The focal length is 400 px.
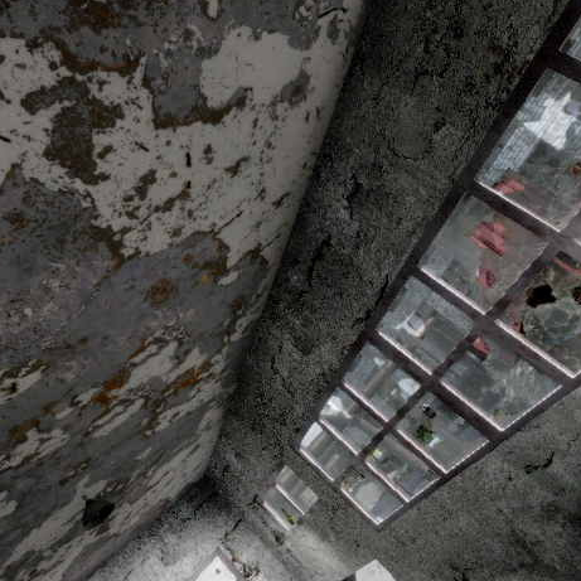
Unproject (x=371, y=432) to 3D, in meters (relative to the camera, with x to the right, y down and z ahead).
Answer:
(3.10, 5.48, 15.11)

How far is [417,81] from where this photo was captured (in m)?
4.47

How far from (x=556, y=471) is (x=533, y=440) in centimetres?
50

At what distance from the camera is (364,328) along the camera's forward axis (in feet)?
20.6

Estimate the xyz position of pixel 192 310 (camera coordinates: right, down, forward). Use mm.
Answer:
(-1365, 295, 5662)

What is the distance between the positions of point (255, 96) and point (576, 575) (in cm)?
752

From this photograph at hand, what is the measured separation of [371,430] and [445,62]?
13.4m

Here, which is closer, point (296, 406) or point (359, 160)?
point (359, 160)

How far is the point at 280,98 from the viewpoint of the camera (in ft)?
14.2

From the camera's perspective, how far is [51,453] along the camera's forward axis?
5198 mm

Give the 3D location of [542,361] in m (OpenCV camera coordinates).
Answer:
(3.03, 0.85, 4.71)

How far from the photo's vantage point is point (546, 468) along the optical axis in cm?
513

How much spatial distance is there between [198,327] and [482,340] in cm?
1306

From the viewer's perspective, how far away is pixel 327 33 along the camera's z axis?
167 inches

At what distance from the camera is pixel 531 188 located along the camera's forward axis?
484 inches

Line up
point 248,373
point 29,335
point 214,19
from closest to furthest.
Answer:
1. point 214,19
2. point 29,335
3. point 248,373

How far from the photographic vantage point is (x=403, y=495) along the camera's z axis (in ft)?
23.7

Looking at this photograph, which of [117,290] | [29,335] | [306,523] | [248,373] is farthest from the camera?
[306,523]

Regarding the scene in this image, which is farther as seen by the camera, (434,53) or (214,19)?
(434,53)

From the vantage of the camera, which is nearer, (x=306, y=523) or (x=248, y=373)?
(x=248, y=373)

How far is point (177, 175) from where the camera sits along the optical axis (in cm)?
390

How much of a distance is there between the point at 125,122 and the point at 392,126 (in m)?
3.04

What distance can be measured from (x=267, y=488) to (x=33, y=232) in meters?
9.24
